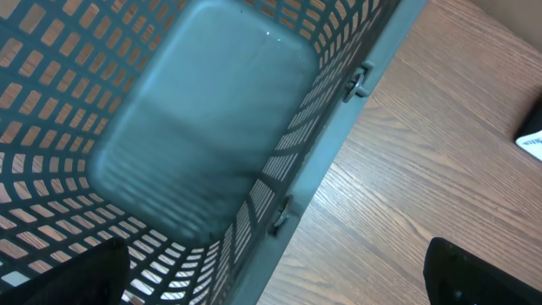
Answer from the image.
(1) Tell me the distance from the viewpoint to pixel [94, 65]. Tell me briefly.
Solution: About 34.2 cm from the camera.
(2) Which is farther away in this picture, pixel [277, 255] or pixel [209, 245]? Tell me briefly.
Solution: My answer is pixel [209, 245].
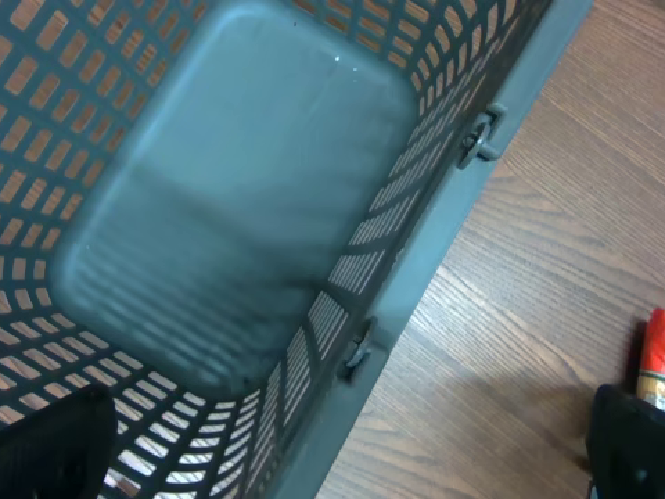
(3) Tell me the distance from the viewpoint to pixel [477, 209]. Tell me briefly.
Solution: About 46.5 cm from the camera.
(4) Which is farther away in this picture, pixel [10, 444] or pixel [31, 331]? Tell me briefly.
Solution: My answer is pixel [31, 331].
